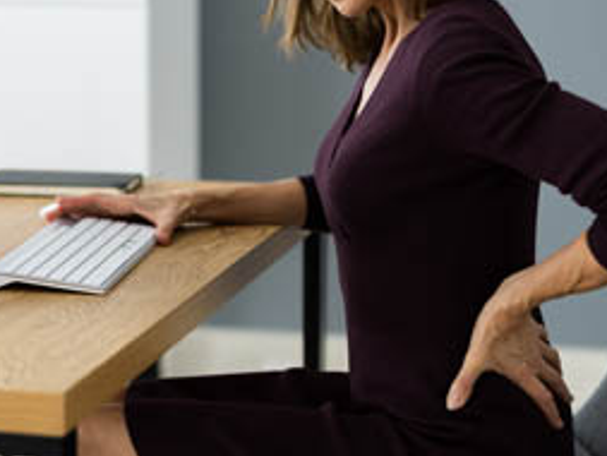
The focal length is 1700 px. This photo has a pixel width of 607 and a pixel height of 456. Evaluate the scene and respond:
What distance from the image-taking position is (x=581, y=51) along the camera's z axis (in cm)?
385

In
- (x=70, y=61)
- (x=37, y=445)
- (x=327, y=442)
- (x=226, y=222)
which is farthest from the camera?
(x=70, y=61)

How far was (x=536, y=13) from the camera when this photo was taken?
12.6 feet

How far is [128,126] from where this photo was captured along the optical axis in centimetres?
360

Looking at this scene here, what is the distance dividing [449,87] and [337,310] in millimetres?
2400

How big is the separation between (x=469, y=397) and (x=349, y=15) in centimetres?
49

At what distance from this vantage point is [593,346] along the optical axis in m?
3.96

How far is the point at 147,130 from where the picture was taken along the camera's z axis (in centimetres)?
360

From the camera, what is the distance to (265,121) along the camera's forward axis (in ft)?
13.2

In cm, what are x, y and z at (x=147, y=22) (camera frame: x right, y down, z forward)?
(-33, -43, 356)

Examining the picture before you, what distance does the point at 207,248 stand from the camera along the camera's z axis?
2155 millimetres

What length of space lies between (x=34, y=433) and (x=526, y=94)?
583 millimetres

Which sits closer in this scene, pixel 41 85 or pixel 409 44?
pixel 409 44

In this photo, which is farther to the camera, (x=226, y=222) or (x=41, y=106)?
(x=41, y=106)

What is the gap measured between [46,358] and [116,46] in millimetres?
2076

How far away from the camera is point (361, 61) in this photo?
2.19 meters

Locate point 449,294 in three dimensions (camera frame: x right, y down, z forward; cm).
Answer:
(15, 7, 182)

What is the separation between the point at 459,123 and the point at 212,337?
8.01ft

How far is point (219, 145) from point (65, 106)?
0.54m

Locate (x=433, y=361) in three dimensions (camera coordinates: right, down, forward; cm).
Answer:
(14, 14, 183)

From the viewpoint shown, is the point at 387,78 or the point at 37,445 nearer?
the point at 37,445

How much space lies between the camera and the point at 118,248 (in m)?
2.08

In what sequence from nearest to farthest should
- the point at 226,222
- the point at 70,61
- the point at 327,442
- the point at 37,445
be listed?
the point at 37,445 < the point at 327,442 < the point at 226,222 < the point at 70,61
